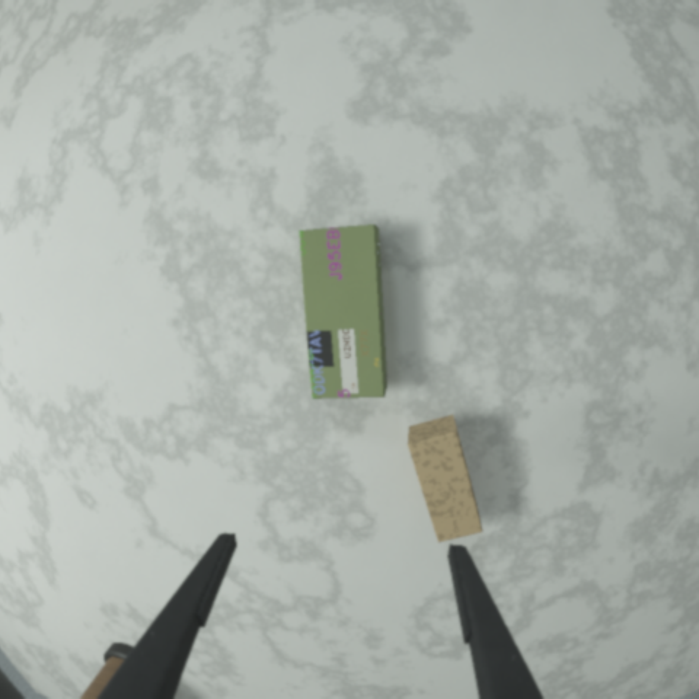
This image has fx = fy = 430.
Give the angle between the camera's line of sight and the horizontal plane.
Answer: 76 deg
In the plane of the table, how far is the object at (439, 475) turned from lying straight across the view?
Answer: 72 deg
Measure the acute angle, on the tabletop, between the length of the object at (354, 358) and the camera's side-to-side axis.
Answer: 86 deg
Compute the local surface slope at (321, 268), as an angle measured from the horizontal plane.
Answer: 0 deg
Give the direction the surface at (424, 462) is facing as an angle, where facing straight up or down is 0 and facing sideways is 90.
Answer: 0 deg
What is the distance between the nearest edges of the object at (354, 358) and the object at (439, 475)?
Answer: 0.03 m
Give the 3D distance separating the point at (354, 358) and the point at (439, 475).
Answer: 0.08 m
